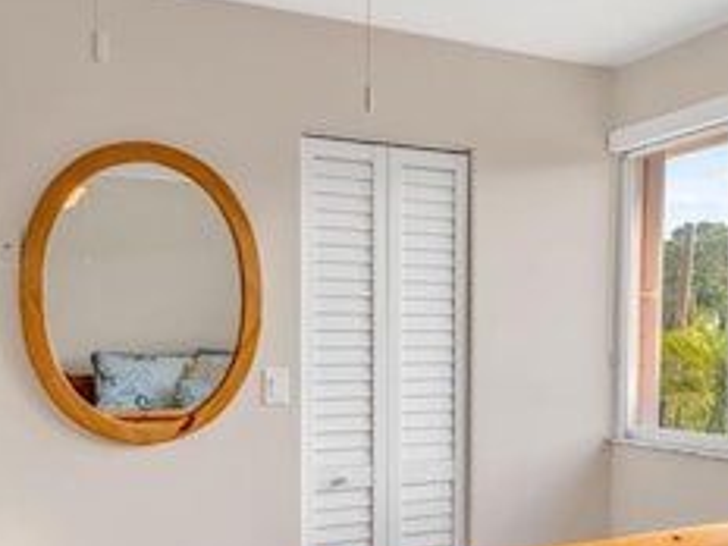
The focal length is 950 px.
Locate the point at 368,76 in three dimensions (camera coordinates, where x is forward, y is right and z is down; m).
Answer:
(3.35, 0.04, -0.65)

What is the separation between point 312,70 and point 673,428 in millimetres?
1811

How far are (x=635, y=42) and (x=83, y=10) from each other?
180 cm

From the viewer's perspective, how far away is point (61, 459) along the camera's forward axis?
117 inches

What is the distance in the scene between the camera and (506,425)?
3.47m

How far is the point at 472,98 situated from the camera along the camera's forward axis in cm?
350

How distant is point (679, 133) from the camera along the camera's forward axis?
3.35 metres

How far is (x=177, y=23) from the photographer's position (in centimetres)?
317

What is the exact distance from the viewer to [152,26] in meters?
3.14

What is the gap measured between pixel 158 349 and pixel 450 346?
100cm

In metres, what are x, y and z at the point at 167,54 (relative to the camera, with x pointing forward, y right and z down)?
(3.15, -0.55, -0.65)

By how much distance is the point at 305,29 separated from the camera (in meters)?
3.30

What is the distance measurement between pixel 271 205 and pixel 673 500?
5.65 ft

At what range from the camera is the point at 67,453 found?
297cm

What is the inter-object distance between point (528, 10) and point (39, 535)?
7.14ft

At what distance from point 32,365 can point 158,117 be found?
0.82 m

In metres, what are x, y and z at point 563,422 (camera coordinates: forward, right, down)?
(3.54, 0.77, 0.57)

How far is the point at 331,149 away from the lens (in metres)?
3.36
